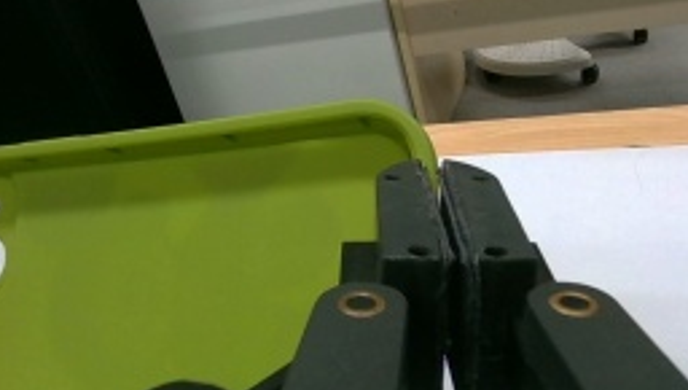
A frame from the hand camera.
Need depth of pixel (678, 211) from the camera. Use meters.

0.318 m

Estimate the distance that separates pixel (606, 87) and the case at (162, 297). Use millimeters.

1884 mm

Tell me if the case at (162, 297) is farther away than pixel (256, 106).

No

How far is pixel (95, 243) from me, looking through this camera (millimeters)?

150 mm

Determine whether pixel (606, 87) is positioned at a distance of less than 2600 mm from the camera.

Yes

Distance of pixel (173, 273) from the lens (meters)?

0.136 m

